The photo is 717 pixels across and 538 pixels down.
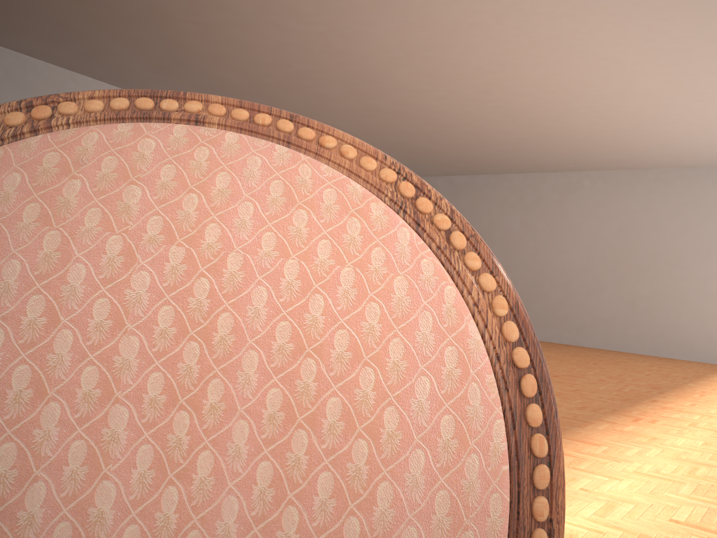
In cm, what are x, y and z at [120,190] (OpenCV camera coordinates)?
(-11, -4, 29)

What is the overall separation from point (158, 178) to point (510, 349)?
0.19 m

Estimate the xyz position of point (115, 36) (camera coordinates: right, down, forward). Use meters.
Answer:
(-3.39, -3.36, 8.67)

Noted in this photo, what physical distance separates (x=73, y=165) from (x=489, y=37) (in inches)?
313

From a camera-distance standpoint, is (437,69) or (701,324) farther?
(701,324)

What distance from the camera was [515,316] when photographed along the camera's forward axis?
1.01ft

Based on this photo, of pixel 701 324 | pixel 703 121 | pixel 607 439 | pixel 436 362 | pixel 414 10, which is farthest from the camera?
pixel 701 324

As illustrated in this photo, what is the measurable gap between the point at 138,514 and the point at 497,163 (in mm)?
14731

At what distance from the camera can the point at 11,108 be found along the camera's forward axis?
31 centimetres

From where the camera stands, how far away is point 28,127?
0.99 ft

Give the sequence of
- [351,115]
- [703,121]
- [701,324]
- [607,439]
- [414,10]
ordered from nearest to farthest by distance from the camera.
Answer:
[607,439], [414,10], [703,121], [351,115], [701,324]

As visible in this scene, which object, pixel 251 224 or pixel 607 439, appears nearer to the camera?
pixel 251 224

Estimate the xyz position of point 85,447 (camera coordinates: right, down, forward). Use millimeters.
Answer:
(-116, 72, 263)

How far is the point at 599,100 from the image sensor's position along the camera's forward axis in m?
9.39

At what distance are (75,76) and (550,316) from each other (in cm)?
1099

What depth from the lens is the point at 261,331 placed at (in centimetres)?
28

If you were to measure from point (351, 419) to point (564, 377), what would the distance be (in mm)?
7717

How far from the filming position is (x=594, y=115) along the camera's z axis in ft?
33.3

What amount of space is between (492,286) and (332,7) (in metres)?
7.48

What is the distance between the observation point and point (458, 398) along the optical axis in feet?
0.92

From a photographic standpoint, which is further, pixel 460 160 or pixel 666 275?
pixel 460 160

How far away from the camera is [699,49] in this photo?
7.28m

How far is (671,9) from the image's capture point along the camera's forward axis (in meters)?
6.40
